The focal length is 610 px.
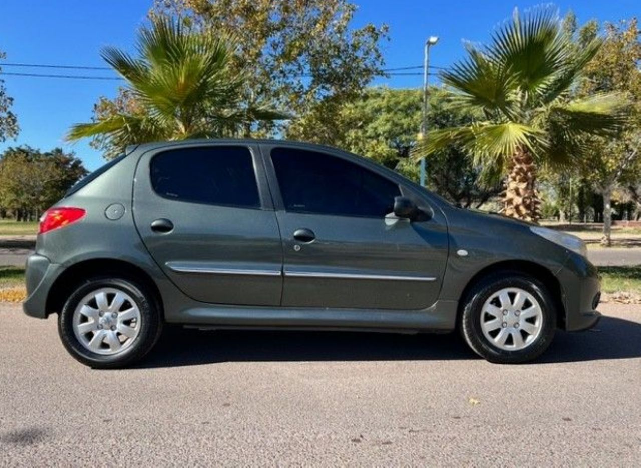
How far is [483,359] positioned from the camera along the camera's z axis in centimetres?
504

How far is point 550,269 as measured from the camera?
15.8 ft

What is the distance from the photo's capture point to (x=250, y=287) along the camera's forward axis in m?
4.71

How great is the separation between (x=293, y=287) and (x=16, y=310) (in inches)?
166

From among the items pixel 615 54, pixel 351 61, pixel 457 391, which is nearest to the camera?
pixel 457 391

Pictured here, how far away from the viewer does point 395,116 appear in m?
35.6

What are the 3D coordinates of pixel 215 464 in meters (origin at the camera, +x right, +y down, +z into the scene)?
(-0.54, 1.19, 3.13)

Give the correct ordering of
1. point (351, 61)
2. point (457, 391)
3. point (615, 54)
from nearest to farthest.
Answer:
point (457, 391)
point (351, 61)
point (615, 54)

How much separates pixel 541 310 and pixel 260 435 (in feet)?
8.34

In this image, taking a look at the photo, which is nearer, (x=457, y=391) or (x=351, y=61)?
(x=457, y=391)

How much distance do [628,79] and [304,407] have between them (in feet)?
62.7

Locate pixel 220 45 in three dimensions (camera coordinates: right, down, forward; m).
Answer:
(-1.38, -2.62, 8.38)

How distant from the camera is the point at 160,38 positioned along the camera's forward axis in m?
8.09

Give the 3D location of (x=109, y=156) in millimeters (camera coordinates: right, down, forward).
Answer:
(-3230, -1180, 9258)

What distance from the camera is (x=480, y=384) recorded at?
4.43m

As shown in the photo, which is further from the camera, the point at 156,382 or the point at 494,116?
the point at 494,116

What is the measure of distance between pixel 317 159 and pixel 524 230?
1775 millimetres

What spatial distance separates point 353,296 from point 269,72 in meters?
8.89

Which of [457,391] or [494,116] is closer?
[457,391]

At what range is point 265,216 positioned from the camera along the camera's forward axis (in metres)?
4.73

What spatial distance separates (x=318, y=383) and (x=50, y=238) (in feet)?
7.69

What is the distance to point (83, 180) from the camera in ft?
16.1

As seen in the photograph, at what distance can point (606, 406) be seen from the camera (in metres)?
4.00
